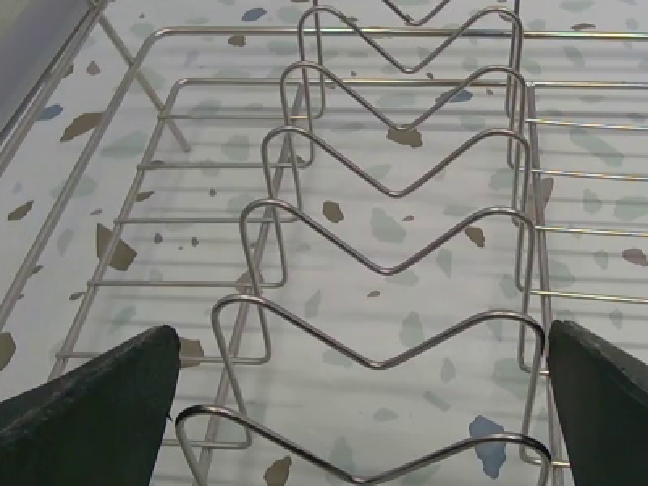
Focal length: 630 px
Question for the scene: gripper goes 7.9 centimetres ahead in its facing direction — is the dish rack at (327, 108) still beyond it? yes
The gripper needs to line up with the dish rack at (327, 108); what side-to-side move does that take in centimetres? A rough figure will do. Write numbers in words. three centimetres left
